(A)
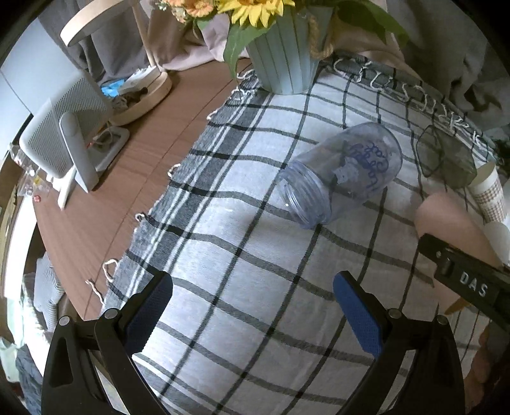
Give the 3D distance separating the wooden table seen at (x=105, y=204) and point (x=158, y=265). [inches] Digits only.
6.3
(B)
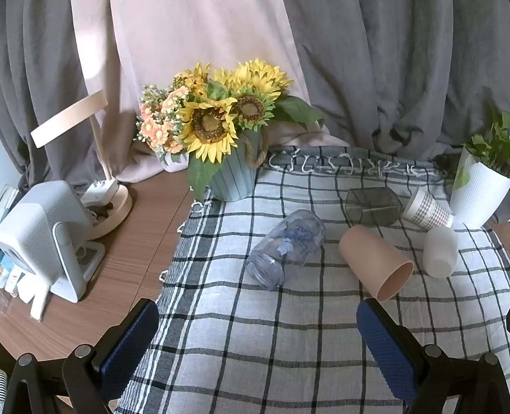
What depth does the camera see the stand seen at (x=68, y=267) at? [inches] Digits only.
11.8
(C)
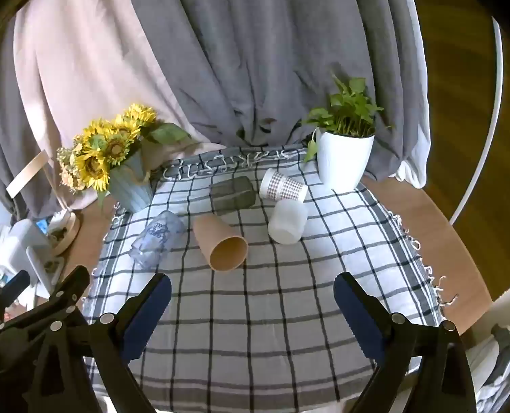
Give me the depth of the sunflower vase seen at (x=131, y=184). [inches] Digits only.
17.8
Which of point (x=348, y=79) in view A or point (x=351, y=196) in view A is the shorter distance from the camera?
point (x=351, y=196) in view A
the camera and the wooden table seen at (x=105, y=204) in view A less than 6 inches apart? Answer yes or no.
No
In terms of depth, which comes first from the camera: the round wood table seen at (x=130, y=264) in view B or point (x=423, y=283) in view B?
point (x=423, y=283) in view B
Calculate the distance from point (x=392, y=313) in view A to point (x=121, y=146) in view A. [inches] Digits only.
16.5
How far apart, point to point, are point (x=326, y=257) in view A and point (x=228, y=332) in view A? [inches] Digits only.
4.6
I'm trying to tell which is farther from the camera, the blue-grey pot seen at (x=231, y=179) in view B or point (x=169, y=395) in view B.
blue-grey pot seen at (x=231, y=179) in view B
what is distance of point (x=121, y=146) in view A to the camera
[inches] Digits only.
11.4
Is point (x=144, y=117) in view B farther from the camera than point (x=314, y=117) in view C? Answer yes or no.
No
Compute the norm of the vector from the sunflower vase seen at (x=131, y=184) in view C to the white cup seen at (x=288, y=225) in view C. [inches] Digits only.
15.4
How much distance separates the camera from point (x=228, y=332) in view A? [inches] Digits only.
6.3
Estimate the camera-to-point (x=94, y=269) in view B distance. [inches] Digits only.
15.2
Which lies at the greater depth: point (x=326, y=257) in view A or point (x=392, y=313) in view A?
point (x=326, y=257) in view A
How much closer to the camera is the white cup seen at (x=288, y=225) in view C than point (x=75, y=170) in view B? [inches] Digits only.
10.9
